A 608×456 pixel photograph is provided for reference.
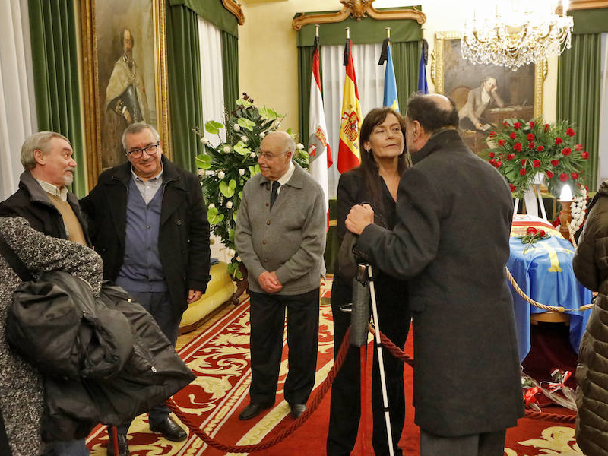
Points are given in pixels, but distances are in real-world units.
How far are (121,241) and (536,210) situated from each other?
4245mm

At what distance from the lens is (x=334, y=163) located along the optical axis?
911 centimetres

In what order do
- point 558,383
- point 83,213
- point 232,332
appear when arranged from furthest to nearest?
point 232,332 → point 558,383 → point 83,213

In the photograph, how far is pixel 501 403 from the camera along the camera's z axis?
2022 millimetres

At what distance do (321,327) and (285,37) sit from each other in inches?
205

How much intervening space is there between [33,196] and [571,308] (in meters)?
3.56

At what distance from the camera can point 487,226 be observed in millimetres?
1991

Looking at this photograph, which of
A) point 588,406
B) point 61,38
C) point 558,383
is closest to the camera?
point 588,406

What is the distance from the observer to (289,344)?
360 cm

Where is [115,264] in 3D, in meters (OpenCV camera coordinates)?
(-1.05, 0.21, 3.12)

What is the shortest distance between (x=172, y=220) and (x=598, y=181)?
719 cm

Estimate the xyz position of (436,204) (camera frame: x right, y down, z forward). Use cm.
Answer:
(47, -8, 194)

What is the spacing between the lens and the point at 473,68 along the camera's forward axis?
830 centimetres

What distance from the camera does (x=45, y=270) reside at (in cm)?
177

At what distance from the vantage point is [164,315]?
10.6 ft

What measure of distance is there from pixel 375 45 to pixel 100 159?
5097mm

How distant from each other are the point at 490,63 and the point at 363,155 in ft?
20.6

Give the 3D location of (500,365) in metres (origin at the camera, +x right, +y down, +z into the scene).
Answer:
(0.72, 0.51, 2.02)

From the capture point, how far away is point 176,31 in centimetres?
657

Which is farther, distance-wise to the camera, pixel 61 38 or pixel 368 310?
pixel 61 38

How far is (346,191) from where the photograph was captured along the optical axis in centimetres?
276

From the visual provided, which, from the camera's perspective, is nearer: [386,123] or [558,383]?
[386,123]

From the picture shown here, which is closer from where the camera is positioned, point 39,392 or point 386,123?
point 39,392
